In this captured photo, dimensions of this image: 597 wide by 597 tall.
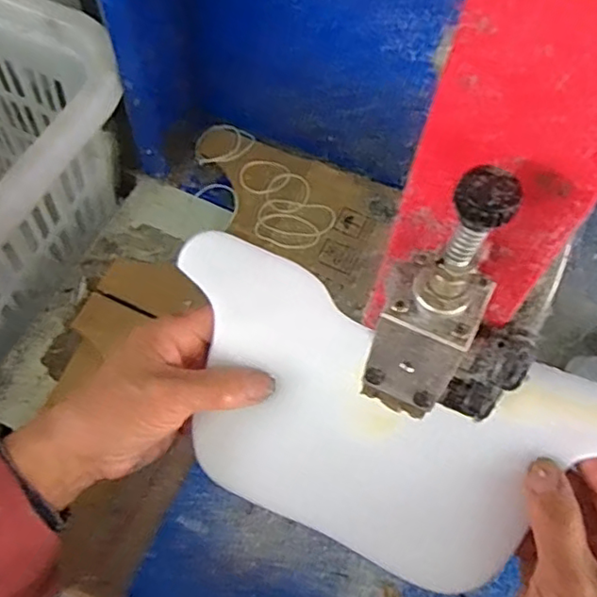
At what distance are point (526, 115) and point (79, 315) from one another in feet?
1.585

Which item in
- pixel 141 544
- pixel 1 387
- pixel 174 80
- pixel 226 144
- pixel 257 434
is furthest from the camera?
pixel 226 144

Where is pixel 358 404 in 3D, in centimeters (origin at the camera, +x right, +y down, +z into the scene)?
(3.4, 6.0, 34.2)

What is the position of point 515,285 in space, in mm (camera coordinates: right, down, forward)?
(83, -5, 237)

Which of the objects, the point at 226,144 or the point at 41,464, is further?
the point at 226,144

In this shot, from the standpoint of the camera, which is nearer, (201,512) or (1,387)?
(201,512)

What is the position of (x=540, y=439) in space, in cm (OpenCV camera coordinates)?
(12.9, 7.5, 32.3)

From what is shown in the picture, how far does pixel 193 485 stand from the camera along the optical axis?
0.496 meters

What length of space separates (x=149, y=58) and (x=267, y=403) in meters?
0.383

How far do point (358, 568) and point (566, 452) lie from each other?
22.2cm

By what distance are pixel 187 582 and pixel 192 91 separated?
1.581 feet

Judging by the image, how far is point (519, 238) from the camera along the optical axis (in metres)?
0.218

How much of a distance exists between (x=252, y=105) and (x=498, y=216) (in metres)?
0.544

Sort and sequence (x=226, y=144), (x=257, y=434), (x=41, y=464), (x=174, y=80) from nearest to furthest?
(x=41, y=464), (x=257, y=434), (x=174, y=80), (x=226, y=144)

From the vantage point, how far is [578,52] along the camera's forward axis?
0.529 feet

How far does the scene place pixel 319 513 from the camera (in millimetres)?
337

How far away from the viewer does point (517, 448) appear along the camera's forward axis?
1.070ft

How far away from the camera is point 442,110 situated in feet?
0.637

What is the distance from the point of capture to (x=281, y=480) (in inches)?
13.40

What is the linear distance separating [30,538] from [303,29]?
1.667 feet

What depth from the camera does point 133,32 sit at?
0.538 m

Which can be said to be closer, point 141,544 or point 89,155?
point 141,544

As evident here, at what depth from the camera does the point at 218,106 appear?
68.1 centimetres
